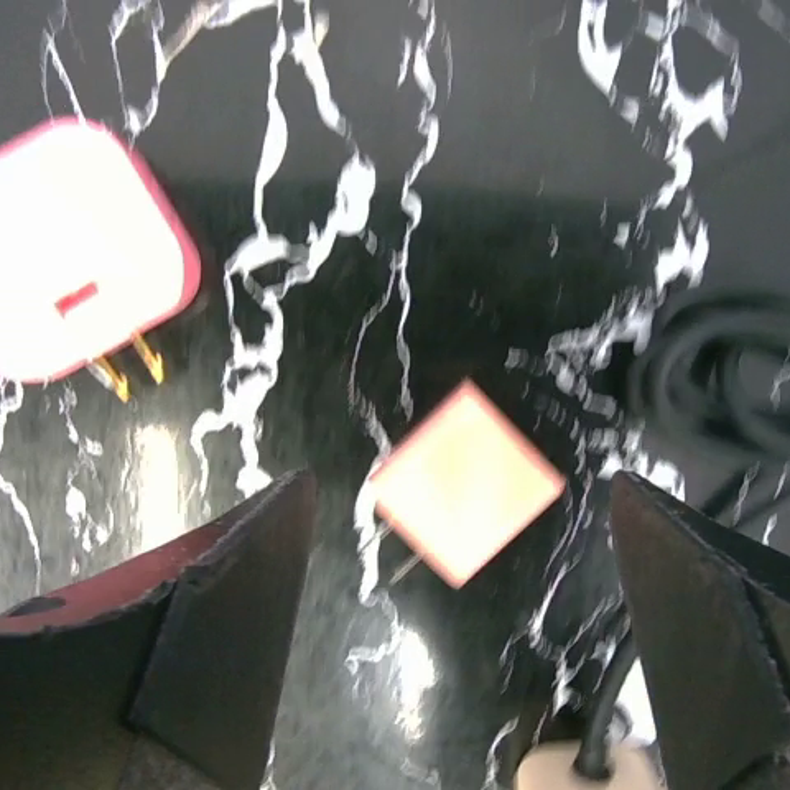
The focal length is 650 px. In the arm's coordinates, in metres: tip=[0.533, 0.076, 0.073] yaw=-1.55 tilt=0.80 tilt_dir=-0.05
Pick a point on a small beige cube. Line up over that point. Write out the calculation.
Small beige cube: pixel (463, 486)
Spot straight below the gripper: (452, 461)
Gap right in the picture ≈ 0.004 m
Gap up in the picture ≈ -0.007 m
Picture right, in the arm's axes = (cos(yaw), sin(yaw)) = (cos(-1.55), sin(-1.55)) = (0.021, -1.000)
Picture up, in the arm's axes = (-sin(yaw), cos(yaw)) = (1.000, 0.021)
Move = gap right × picture right + gap up × picture up = 0.004 × (0.021, -1.000) + (-0.007) × (1.000, 0.021) = (-0.007, -0.004) m
Target = tip + move = (0.533, 0.076) + (-0.007, -0.004) = (0.526, 0.072) m
Length of the move = √((-0.007)² + (-0.004)²) = 0.008 m
Already lined up (within 0.02 m)? 0.008 < 0.02, so yes
